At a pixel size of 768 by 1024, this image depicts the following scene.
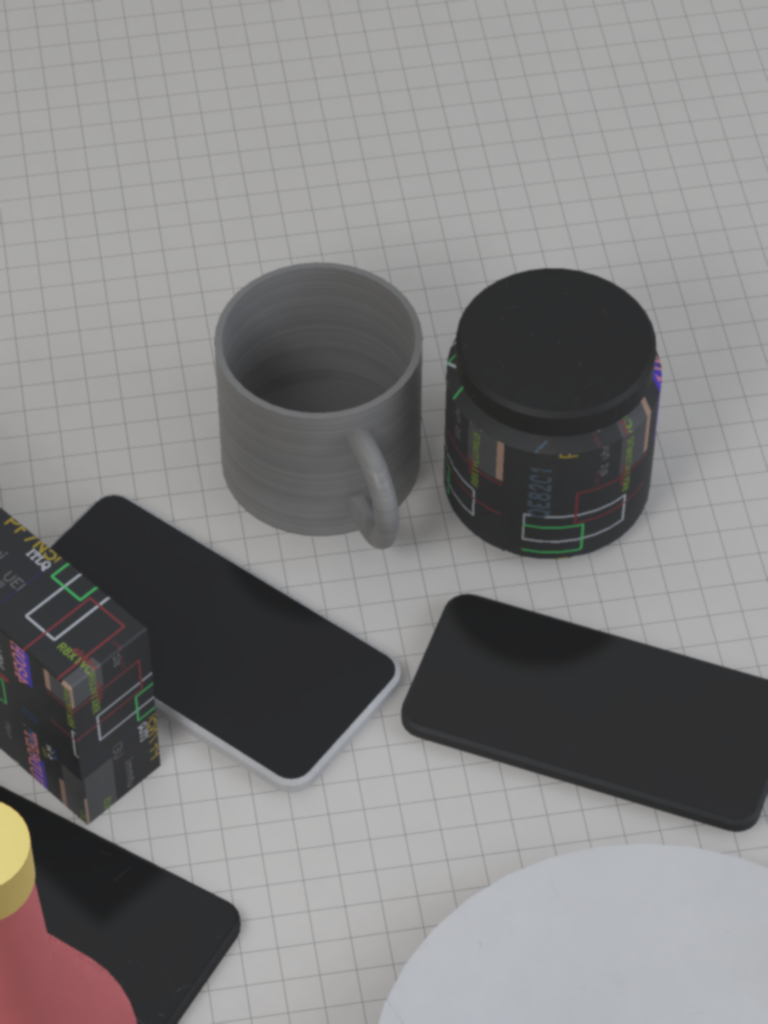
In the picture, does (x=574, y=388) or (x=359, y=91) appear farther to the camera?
(x=359, y=91)

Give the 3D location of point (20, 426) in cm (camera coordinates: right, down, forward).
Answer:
(-15.6, -3.7, 133.4)

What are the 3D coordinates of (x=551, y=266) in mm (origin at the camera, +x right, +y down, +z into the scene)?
(75, -110, 1392)

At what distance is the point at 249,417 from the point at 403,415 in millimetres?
63

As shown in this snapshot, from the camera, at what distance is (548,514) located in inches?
49.60

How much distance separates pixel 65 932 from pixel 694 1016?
237 mm

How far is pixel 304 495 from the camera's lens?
50.26 inches

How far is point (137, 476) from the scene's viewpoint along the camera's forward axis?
131.7cm

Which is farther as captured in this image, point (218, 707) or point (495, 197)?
point (495, 197)

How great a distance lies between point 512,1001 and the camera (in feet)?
3.787

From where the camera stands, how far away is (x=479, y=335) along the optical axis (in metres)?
1.242

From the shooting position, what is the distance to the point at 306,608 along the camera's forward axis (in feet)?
4.148

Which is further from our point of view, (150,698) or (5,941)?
(150,698)

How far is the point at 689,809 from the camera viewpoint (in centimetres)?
120.6

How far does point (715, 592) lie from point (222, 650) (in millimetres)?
204

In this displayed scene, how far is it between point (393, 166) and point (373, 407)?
0.729 ft

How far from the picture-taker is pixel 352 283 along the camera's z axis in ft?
4.239
